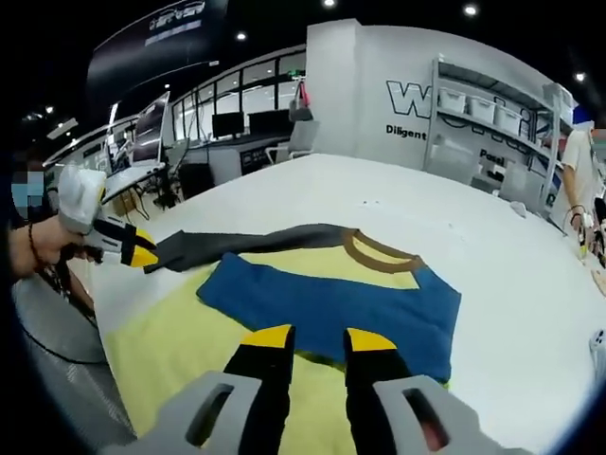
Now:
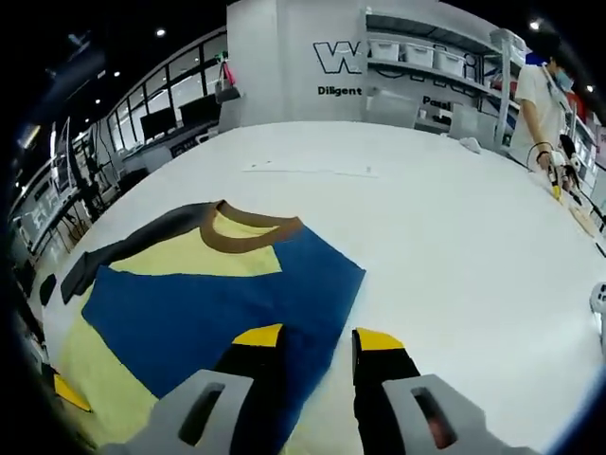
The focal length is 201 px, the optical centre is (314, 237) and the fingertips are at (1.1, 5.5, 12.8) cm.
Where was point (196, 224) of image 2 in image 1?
[339, 242]
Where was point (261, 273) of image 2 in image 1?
[407, 288]
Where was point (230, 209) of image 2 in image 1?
[366, 237]
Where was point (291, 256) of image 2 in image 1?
[424, 281]
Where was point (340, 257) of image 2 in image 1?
[448, 288]
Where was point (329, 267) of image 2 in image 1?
[443, 294]
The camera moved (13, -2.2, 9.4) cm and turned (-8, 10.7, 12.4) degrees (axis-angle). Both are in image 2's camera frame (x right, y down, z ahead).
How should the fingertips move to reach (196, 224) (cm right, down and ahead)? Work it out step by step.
In image 1: (339, 242)
Lens distortion: too large to triangulate
Estimated depth ≈ 23.0 cm
Right of the camera ≈ -15.6 cm
Down from the camera ≈ -1.8 cm
Offset = (right, down, depth) − fingertips = (-15.6, -1.8, 23.0) − (1.1, 5.5, 12.8) = (-16.7, -7.3, 10.2) cm
Between the fingers? no
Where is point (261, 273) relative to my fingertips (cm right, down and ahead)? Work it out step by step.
In image 1: (407, 288)
Lens distortion: too large to triangulate
Estimated depth ≈ 17.0 cm
Right of the camera ≈ -4.7 cm
Down from the camera ≈ 3.2 cm
Offset = (right, down, depth) − fingertips = (-4.7, 3.2, 17.0) − (1.1, 5.5, 12.8) = (-5.8, -2.3, 4.2) cm
Between the fingers? no
